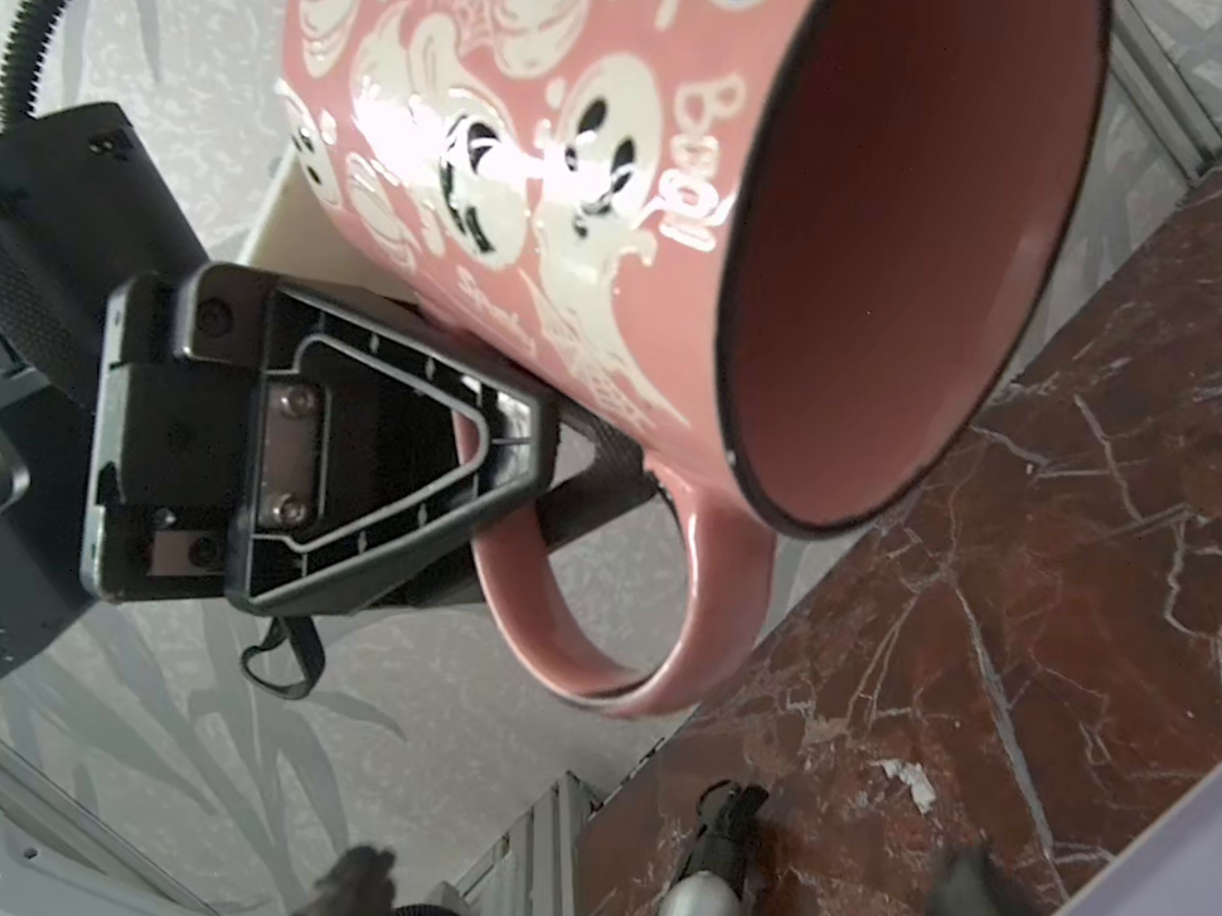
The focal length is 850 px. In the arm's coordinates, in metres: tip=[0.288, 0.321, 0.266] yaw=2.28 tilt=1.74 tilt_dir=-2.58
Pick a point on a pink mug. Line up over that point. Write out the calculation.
Pink mug: at (694, 86)
Where the gripper would land: below the image
Offset right in the image ≈ 0.058 m
Offset up in the image ≈ 0.017 m
Image right, in the arm's axes = (cos(yaw), sin(yaw)) = (cos(2.28), sin(2.28)) = (-0.651, 0.759)
Image up, in the arm's axes = (-sin(yaw), cos(yaw)) = (-0.759, -0.651)
Move = offset right × image right + offset up × image up = 0.058 × (-0.651, 0.759) + 0.017 × (-0.759, -0.651) = (-0.051, 0.033) m
New position = tip + move = (0.288, 0.321) + (-0.051, 0.033) = (0.237, 0.354) m
Length of the move = √((-0.051)² + 0.033²) = 0.061 m
Already lined up (within 0.02 m)? 0.061 ≥ 0.02, so no
